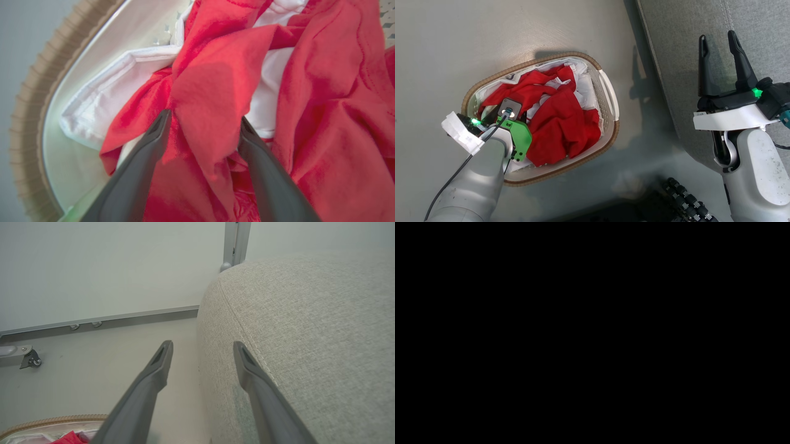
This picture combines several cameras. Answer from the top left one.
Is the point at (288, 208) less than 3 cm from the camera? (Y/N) N.
